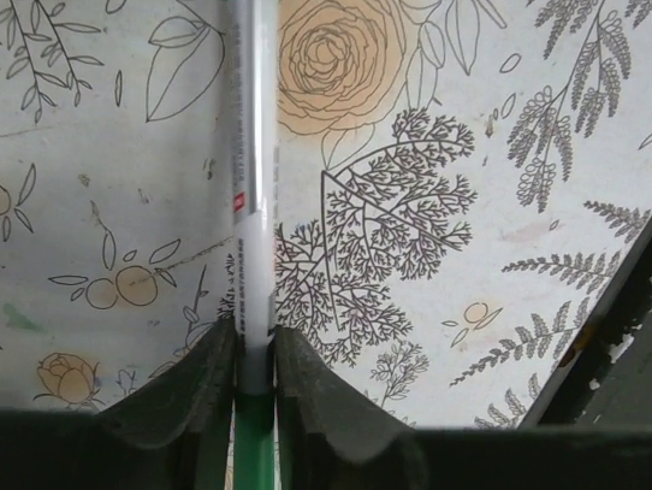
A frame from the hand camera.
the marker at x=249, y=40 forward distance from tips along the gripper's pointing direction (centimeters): 3.1
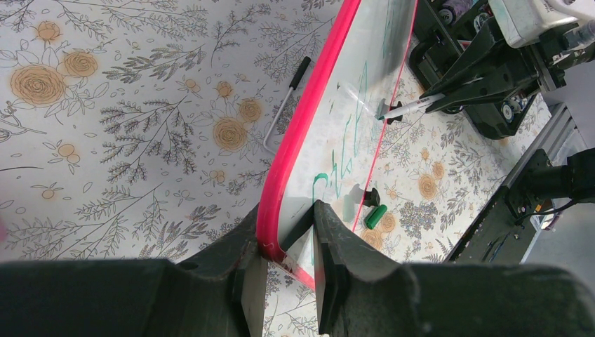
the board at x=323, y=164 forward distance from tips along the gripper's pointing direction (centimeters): 1.0
